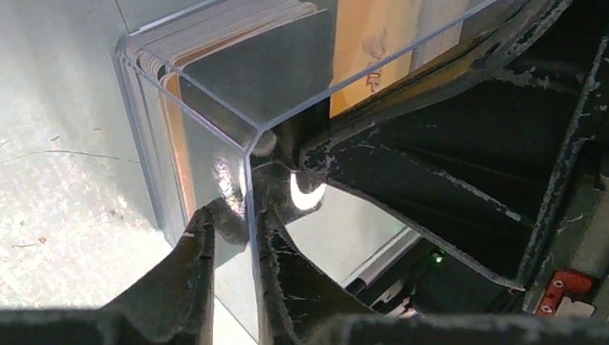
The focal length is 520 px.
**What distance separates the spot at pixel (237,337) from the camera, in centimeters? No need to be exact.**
29 cm

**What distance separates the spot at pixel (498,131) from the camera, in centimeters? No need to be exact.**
14 cm

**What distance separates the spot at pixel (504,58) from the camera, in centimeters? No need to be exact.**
12 cm

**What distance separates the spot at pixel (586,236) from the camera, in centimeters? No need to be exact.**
12 cm

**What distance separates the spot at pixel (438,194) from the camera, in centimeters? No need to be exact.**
16 cm

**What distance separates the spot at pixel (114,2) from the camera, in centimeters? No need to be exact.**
13 cm

